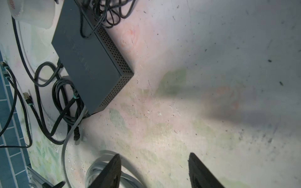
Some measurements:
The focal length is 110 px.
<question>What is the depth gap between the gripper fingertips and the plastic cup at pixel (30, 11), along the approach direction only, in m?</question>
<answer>About 0.195 m.</answer>
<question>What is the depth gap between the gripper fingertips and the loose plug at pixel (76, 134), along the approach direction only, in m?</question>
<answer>About 0.127 m.</answer>
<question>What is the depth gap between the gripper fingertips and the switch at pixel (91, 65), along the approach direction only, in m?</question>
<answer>About 0.105 m.</answer>
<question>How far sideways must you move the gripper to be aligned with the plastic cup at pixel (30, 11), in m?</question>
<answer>For the plastic cup at pixel (30, 11): 0.232 m to the left.</answer>
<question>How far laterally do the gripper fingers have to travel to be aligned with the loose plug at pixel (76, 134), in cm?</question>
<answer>18.0 cm to the left.</answer>
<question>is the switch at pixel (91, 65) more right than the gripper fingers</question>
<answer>no</answer>
